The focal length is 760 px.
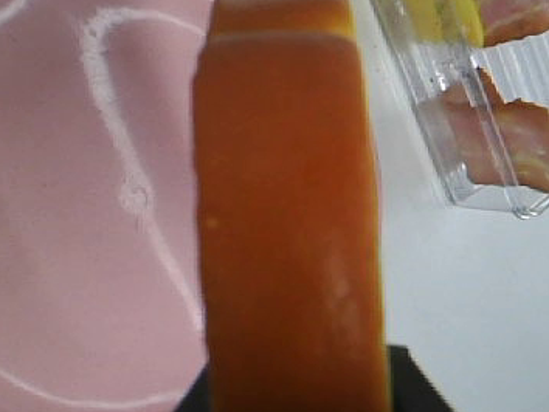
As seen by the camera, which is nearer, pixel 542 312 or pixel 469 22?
pixel 469 22

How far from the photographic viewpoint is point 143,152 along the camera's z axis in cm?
30.9

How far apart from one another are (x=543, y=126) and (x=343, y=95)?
28.1cm

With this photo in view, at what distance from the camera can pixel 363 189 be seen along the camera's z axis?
7.5cm

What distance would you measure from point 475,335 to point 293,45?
366 millimetres

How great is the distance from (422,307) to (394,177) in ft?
0.229

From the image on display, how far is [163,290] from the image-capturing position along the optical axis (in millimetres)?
309

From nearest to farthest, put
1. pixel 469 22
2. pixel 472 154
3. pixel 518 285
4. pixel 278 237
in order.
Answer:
pixel 278 237, pixel 469 22, pixel 472 154, pixel 518 285

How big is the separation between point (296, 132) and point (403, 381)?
4.3cm

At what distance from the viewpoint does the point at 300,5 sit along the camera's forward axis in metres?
0.089

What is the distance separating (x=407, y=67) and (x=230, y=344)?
339 millimetres

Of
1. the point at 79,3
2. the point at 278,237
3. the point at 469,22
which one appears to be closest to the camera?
the point at 278,237

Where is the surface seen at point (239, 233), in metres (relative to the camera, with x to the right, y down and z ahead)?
(-0.003, 0.003, 0.075)

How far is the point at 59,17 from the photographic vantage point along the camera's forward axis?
29.3 cm

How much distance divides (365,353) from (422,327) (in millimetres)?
329

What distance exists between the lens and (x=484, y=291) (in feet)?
1.393

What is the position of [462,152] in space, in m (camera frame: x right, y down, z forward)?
(0.098, -0.028, 0.393)

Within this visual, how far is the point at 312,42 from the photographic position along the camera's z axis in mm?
80

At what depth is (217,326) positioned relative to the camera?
0.256ft

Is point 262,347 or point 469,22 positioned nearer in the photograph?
point 262,347

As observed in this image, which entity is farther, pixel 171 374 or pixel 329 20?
pixel 171 374

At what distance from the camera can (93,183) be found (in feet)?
0.974

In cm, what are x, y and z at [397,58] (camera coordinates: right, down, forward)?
(6.4, -7.7, 39.6)
